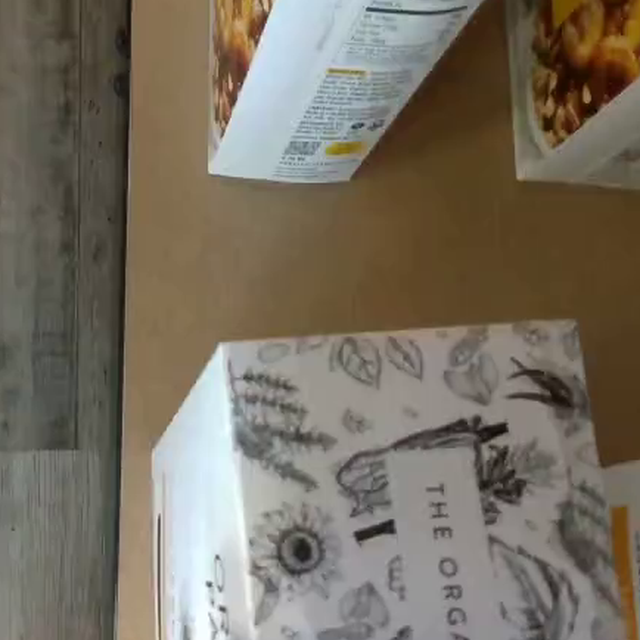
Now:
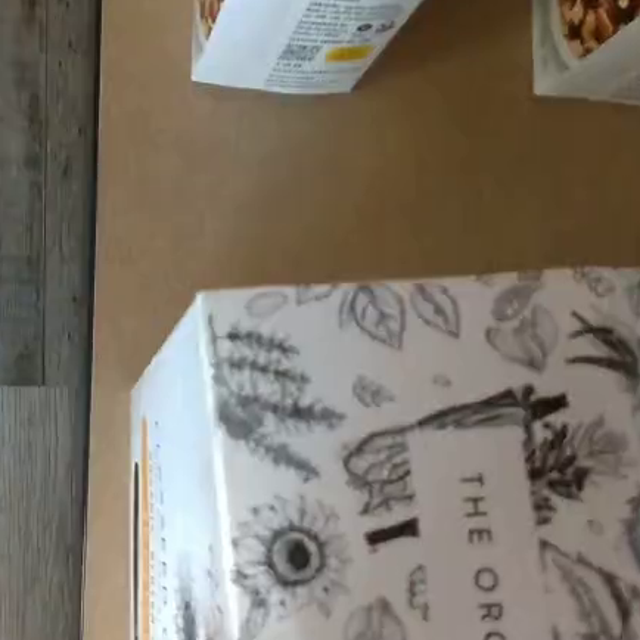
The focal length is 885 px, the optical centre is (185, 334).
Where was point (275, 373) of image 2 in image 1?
[280, 407]
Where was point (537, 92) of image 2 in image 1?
[519, 177]
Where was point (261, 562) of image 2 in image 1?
[273, 556]
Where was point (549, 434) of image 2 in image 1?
[494, 453]
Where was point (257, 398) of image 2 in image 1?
[267, 426]
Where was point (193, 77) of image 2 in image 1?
[210, 170]
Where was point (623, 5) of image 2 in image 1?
[586, 100]
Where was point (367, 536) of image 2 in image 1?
[356, 534]
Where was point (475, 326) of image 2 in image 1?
[435, 370]
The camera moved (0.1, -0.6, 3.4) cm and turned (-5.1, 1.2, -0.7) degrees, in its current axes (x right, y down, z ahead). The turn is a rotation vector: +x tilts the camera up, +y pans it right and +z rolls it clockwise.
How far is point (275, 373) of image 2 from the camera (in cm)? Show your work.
In image 1: (280, 407)
Lens distortion: small
Without the rotation = (280, 407) rotated by (5.1, -1.2, 0.7) degrees = (261, 329)
Shift in y = 329 − 373 = -44 px
Pixels from centre = 329 − 334 = -5 px
Depth = (focal length × move down − pixels from centre × move ahead) / shift = (885 × (-0.6) − (-5) × 3.4) / (-44) = (-531 − (-17)) / (-44) = -514 / (-44) = 11.7 cm
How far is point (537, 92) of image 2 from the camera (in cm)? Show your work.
In image 1: (519, 177)
Lens distortion: small
Without the rotation = (519, 177) rotated by (5.1, -1.2, 0.7) degrees = (507, 100)
Shift in x = 507 − 537 = -30 px
Pixels from centre = 507 − 185 = 322 px
Depth = (focal length × move right − pixels from centre × move ahead) / shift = (885 × 0.1 − 322 × 3.4) / (-30) = (88.5 − 1094.8) / (-30) = -1006.3 / (-30) = 33.5 cm
